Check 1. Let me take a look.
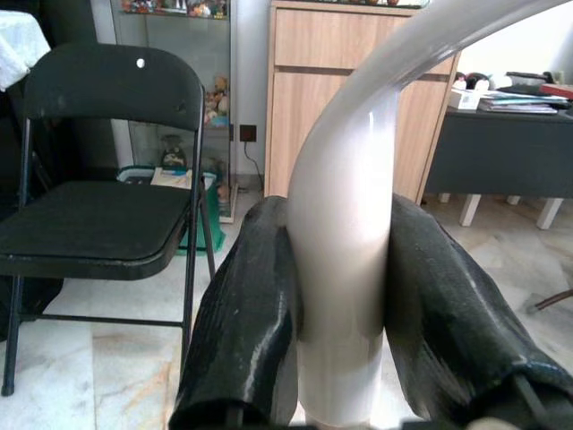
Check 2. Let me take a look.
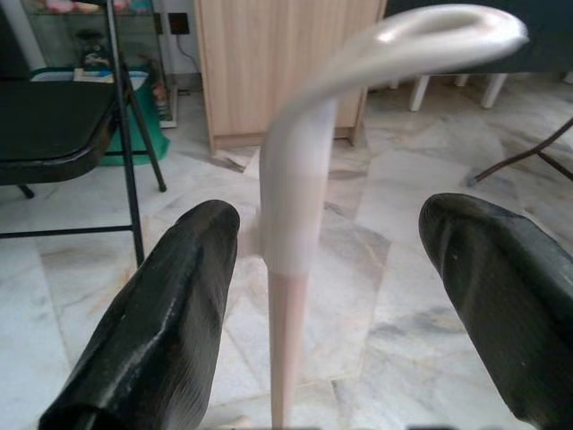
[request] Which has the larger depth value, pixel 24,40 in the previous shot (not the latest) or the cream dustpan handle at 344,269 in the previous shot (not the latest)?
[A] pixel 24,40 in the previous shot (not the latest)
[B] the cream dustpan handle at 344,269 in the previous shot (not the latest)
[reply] [A]
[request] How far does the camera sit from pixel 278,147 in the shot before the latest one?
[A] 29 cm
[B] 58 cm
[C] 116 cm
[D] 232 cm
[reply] [C]
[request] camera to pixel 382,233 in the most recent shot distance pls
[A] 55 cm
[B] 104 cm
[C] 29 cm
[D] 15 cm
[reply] [B]
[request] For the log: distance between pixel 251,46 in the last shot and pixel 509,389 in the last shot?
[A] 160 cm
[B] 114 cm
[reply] [B]
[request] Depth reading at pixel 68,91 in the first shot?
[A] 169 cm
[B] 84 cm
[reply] [B]
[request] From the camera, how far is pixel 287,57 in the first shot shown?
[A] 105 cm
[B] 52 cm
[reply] [A]
